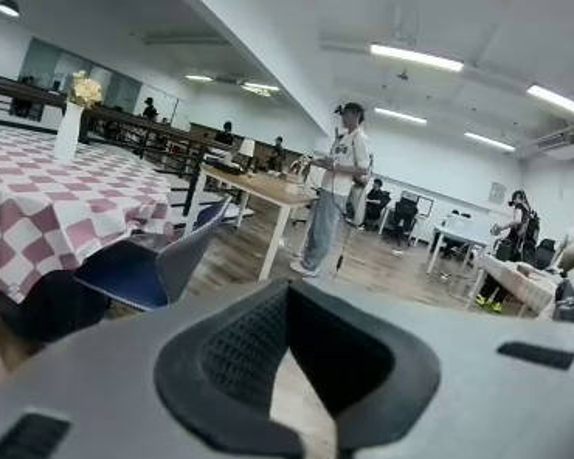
The estimated depth of the chair @ (159,264) from the camera is 2.1 ft.
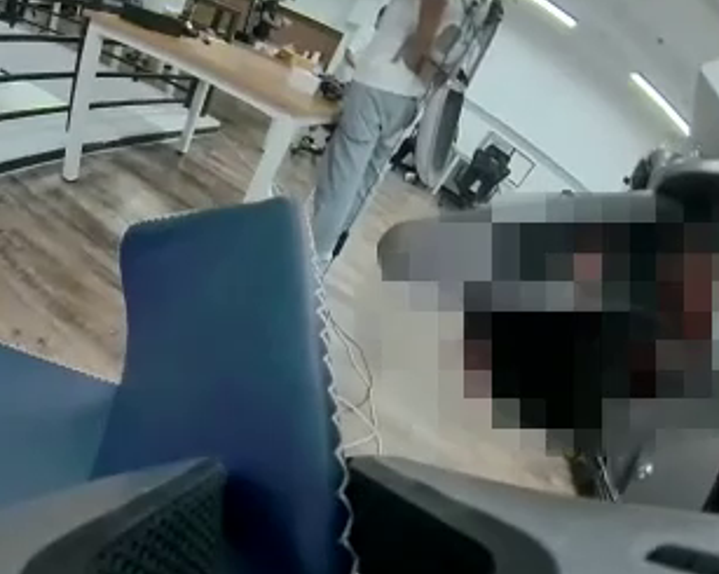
The estimated depth of pixel (317,31) from the camera is 15.8 ft.
